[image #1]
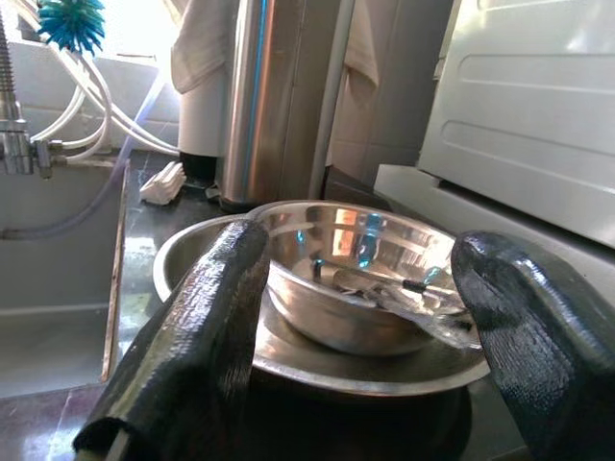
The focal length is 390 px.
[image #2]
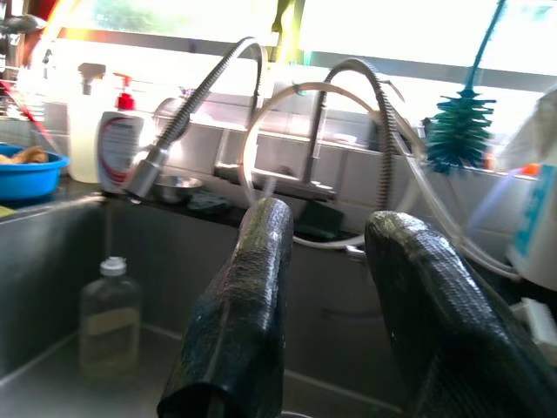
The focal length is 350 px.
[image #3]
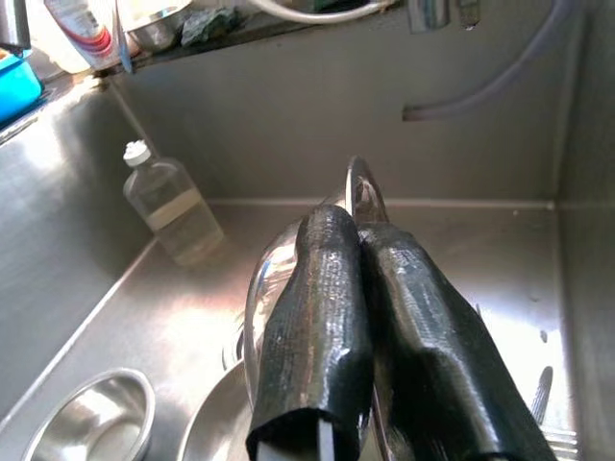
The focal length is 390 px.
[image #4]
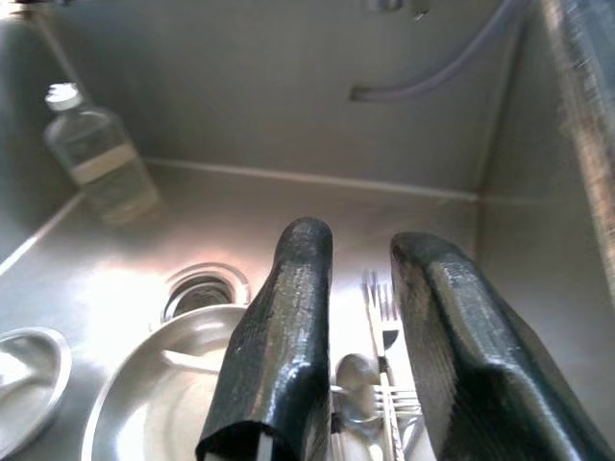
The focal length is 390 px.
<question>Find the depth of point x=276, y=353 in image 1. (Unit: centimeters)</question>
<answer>20.3 cm</answer>
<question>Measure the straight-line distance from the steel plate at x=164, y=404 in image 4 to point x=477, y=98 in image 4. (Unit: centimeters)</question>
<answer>38.5 cm</answer>
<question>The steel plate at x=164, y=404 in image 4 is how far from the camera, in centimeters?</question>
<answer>32.0 cm</answer>
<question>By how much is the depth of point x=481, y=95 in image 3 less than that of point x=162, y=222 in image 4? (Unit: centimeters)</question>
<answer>15.7 cm</answer>
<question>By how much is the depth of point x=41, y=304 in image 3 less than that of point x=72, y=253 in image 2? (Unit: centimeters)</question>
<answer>7.7 cm</answer>
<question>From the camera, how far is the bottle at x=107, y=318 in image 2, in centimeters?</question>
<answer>48.4 cm</answer>
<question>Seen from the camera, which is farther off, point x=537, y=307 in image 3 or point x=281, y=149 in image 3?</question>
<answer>point x=281, y=149 in image 3</answer>
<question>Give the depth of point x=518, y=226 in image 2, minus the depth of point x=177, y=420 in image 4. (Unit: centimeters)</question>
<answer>10.2 cm</answer>
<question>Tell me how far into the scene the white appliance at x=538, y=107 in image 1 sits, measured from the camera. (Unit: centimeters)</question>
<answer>41.6 cm</answer>
